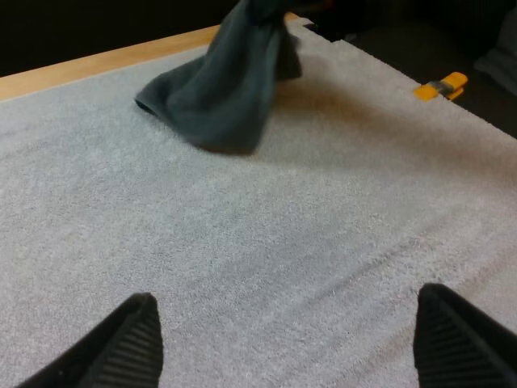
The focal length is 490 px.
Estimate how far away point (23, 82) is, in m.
0.640
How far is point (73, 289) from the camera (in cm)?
42.2
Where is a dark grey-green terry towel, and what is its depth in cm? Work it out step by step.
Location: (214, 100)
Endpoints: (180, 134), (290, 36)
Apparent size = sqrt((290 - 180)^2 + (134 - 36)^2) = 147 px
Real size ≈ 18.5 cm
Distance from the camera = focal length * real size / apparent size = 490 * 18.5 / 147 = 61.7 cm
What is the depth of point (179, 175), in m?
0.541
